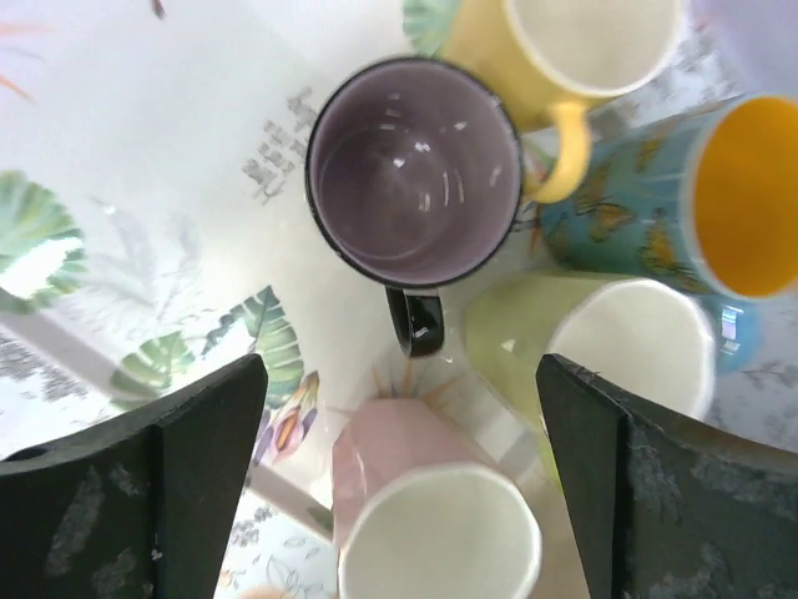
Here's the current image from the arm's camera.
Pick true or false: the mauve-grey mug near [414, 165] is to the right of the yellow mug near [571, 46].
A) false
B) true
A) false
With y measured downward from the top of the image, whose center has the lower y number, the mauve-grey mug near [414, 165] or the yellow mug near [571, 46]?
A) the yellow mug
B) the mauve-grey mug
A) the yellow mug
An arrow in the image starts at the yellow mug near [571, 46] and ends at the mauve-grey mug near [414, 165]. Ignoring vertical movement, which way does it point, left or right?
A) left
B) right
A) left
Which of the mauve-grey mug near [414, 165] or the yellow mug near [571, 46] leaves more empty space between itself and the bottom of the image?
A) the mauve-grey mug
B) the yellow mug
B) the yellow mug
